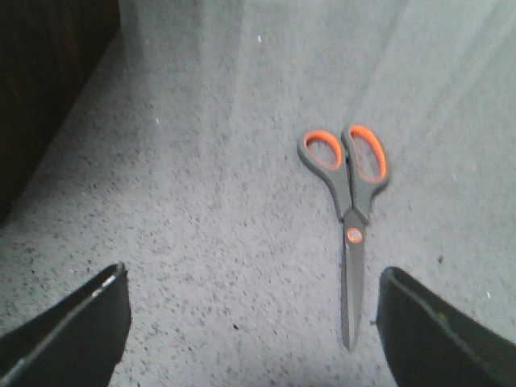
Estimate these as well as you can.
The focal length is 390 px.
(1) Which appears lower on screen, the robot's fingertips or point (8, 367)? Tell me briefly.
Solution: Point (8, 367) is lower in the image.
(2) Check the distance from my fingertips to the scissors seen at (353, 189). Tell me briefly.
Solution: About 21.3 centimeters.
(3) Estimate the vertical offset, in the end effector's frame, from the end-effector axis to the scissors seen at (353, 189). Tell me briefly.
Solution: Go 4.3 centimeters down.
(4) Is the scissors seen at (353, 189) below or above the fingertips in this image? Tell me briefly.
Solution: The scissors seen at (353, 189) appears above the fingertips in the image.
